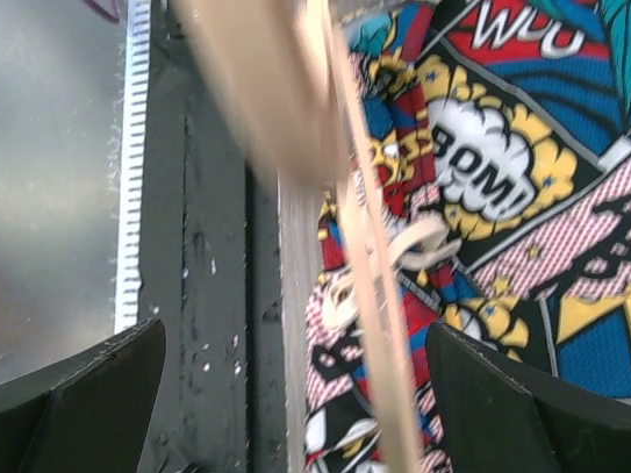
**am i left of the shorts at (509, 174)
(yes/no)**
Yes

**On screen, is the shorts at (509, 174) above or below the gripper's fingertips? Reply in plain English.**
In the camera image, the shorts at (509, 174) is above the gripper's fingertips.

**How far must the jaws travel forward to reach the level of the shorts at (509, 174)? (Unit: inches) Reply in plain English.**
The shorts at (509, 174): 7.9 inches.

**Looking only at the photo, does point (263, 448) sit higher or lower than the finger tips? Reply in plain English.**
Point (263, 448) is lower in the photo.

